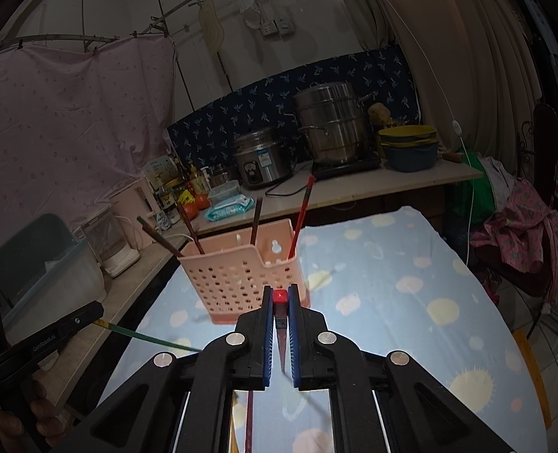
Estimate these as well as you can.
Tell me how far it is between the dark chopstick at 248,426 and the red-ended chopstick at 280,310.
approx. 23.2cm
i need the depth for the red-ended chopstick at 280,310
approx. 11.0cm
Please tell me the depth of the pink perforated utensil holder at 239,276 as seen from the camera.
approx. 34.5cm
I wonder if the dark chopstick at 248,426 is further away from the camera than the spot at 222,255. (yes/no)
no
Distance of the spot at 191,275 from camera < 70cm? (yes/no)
yes
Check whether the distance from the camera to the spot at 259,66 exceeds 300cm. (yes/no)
no
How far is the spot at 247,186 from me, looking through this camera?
approx. 108.2cm
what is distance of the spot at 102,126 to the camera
approx. 80.6cm
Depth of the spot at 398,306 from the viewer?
approx. 31.1cm
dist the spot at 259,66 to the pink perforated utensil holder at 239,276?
approx. 128.0cm
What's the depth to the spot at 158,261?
approx. 64.0cm
